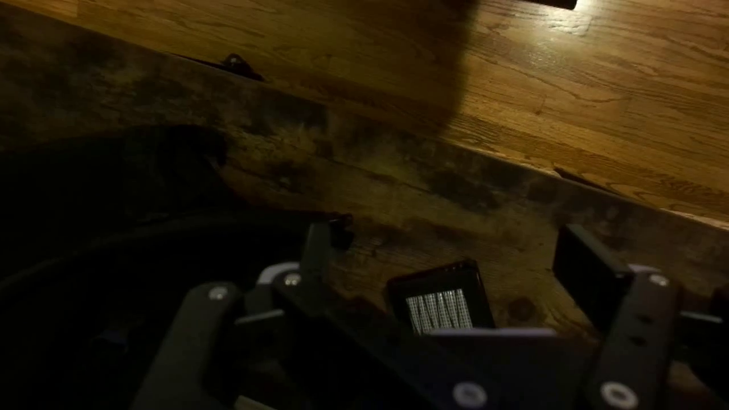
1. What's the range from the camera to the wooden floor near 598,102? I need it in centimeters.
109.3 cm
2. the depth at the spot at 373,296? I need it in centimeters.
44.1 cm
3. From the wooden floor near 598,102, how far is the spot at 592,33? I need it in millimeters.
175 mm
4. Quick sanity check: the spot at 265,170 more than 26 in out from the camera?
no
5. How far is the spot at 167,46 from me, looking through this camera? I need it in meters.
1.250 m
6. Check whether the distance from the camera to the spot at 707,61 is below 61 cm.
no
